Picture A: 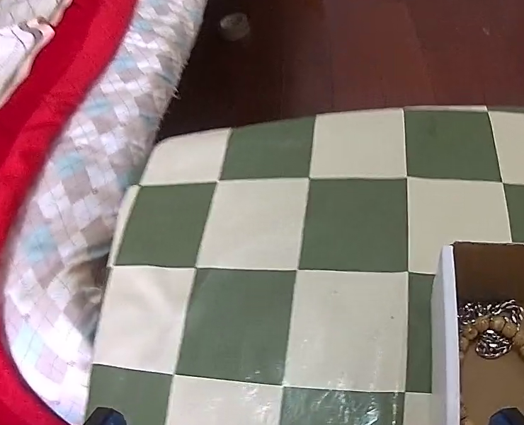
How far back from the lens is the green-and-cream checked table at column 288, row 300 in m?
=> 0.273m
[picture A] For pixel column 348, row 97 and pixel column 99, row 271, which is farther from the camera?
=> pixel column 348, row 97
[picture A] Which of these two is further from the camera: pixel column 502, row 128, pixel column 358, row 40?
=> pixel column 358, row 40
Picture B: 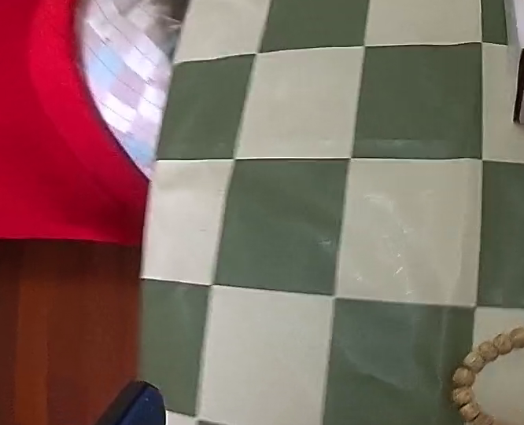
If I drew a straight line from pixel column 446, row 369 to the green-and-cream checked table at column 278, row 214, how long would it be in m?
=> 0.123m
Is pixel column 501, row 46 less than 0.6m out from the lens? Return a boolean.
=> true
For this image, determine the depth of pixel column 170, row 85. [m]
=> 0.336m
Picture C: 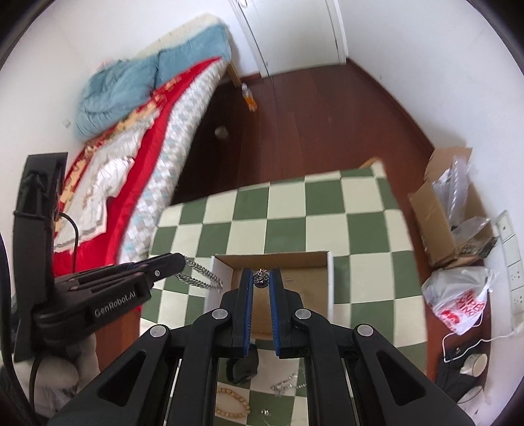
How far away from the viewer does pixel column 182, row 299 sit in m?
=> 0.355m
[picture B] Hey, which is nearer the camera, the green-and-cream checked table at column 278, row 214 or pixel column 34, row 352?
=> the green-and-cream checked table at column 278, row 214
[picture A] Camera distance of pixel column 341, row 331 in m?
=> 0.253m
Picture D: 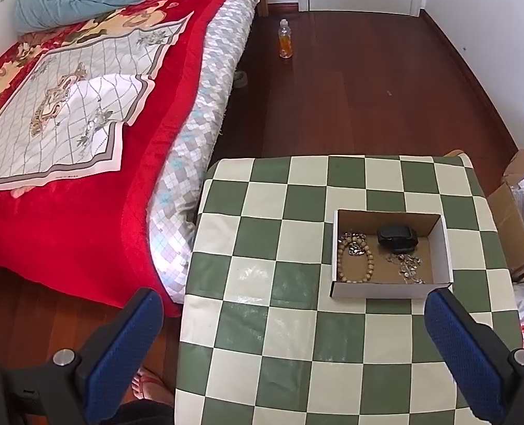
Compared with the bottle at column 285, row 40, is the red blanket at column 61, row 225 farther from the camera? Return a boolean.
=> false
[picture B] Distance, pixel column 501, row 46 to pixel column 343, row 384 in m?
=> 0.211m
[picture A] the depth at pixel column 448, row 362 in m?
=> 0.165m
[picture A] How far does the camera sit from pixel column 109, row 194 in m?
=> 0.397m
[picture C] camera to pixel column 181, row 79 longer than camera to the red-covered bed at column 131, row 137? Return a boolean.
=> true
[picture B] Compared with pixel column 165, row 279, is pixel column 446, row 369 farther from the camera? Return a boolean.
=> false
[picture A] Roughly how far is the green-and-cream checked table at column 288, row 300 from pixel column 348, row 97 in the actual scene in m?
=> 0.808m
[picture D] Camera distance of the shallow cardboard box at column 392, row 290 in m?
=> 0.410m
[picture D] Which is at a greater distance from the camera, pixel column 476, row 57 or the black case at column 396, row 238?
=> pixel column 476, row 57
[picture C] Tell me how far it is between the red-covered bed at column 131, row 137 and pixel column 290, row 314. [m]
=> 0.998m
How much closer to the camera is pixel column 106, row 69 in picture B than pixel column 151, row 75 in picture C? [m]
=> 0.820m
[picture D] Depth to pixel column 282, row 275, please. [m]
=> 0.491m
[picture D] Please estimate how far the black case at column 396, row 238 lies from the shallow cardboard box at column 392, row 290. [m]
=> 0.086m
